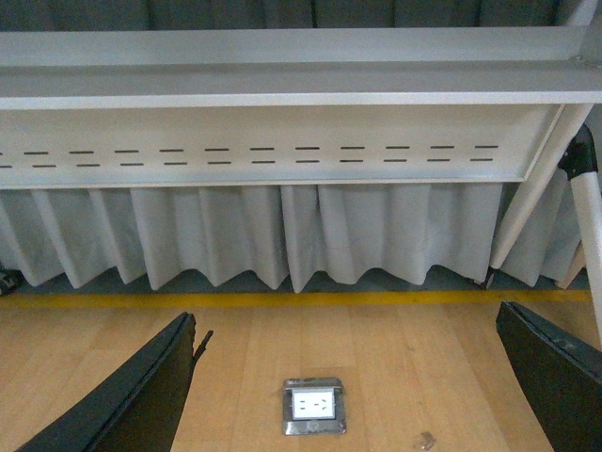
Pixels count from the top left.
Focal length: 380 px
What's the z-distance of point x=310, y=218 from the camera in cm? Answer in JSON.
Answer: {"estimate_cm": 88.7}
What's the z-distance of point x=26, y=338 from the camera in cm? Answer in JSON.
Answer: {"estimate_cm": 87.8}
What's the z-distance of point x=392, y=232 from the camera in cm? Answer in JSON.
Answer: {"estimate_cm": 92.3}
